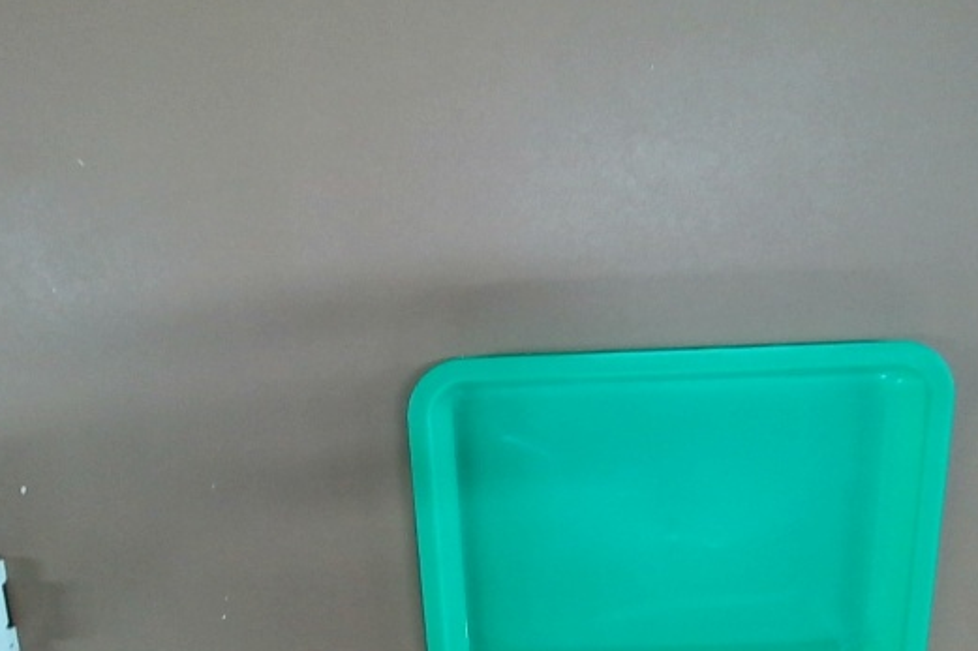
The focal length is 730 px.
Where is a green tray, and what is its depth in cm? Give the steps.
Pixel: (654, 520)
Endpoints: (420, 549), (937, 529)
Span in the image = sqrt((937 - 420)^2 + (549 - 529)^2) = 517 px
True span ≈ 33.1 cm
Distance from the camera = focal length * true span / span in the image = 730 * 33.1 / 517 = 46.7 cm
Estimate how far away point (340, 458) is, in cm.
47.9
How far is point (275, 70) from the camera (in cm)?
41.9
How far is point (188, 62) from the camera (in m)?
0.419
